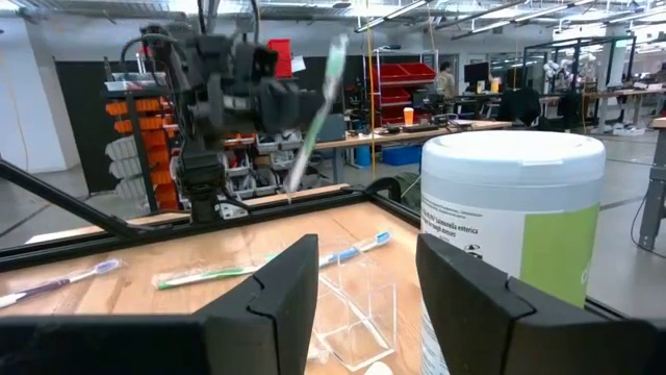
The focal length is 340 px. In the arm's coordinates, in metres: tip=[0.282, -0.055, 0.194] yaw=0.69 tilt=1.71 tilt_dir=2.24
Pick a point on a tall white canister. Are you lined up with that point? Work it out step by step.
Tall white canister: at (515, 240)
Where the gripper would land if it went straight down: below the image
Gap right in the image ≈ 0.088 m
Gap up in the image ≈ 0.074 m
Image right, in the arm's axes = (cos(yaw), sin(yaw)) = (cos(0.69), sin(0.69)) = (0.771, 0.637)
Image up, in the arm's axes = (-sin(yaw), cos(yaw)) = (-0.637, 0.771)
Move = gap right * image right + gap up * image up = 0.088 * (0.771, 0.637) + 0.074 * (-0.637, 0.771) = (0.021, 0.113) m
Target = tip + move = (0.282, -0.055) + (0.021, 0.113) = (0.303, 0.058) m
Distance to move = sqrt(0.021^2 + 0.113^2) = 0.115 m
Lined up (within 0.02 m)? 0.115 >= 0.02, so no
